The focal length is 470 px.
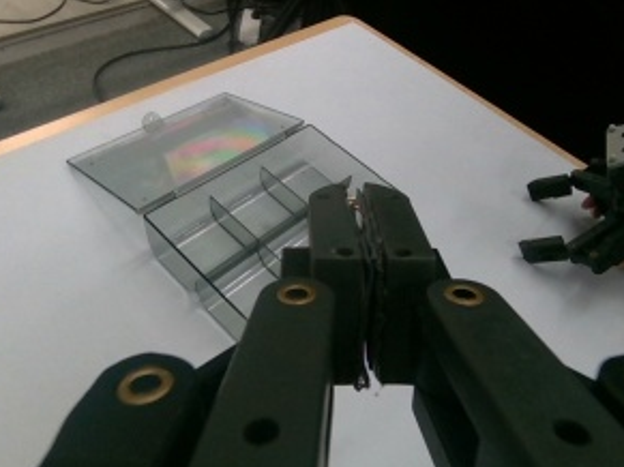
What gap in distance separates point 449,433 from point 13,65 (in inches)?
71.24

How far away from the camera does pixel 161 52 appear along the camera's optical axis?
1.675 meters

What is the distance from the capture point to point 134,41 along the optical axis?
1682 mm

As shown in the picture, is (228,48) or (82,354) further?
(228,48)

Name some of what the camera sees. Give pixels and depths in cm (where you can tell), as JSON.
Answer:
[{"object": "chain", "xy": [352, 200]}, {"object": "box", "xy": [239, 221], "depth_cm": 38.1}]

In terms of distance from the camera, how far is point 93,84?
1498 millimetres

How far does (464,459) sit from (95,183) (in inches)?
15.26

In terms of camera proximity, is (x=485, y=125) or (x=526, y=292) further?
(x=485, y=125)

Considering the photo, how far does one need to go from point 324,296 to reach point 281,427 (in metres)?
0.028

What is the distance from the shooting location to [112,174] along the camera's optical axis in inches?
16.34

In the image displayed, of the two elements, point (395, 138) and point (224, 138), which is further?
point (395, 138)

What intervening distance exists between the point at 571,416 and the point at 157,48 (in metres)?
1.863

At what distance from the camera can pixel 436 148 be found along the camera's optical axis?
1.721 feet

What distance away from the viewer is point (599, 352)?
0.390m

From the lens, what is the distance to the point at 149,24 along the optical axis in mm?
1773

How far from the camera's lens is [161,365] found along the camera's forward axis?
6.4 centimetres

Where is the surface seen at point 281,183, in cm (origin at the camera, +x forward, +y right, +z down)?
(41.7, -2.6, -4.5)

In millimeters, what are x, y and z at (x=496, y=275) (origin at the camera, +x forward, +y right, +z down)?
(424, 170, 39)
